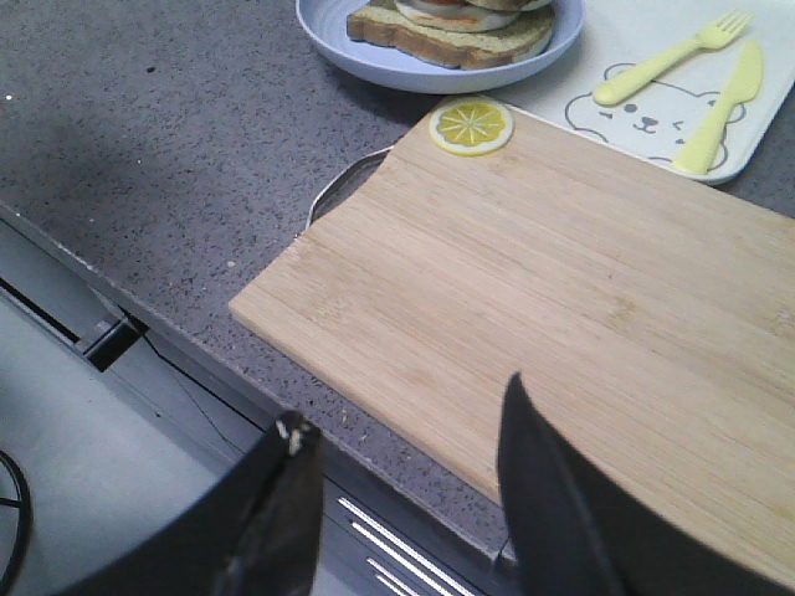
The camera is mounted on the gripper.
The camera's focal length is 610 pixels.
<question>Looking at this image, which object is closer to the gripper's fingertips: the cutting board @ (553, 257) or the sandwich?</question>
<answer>cutting board</answer>
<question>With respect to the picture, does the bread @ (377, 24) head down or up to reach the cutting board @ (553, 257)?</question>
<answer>down</answer>
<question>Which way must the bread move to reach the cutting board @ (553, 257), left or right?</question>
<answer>right</answer>
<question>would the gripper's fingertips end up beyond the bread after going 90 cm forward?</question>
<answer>yes</answer>
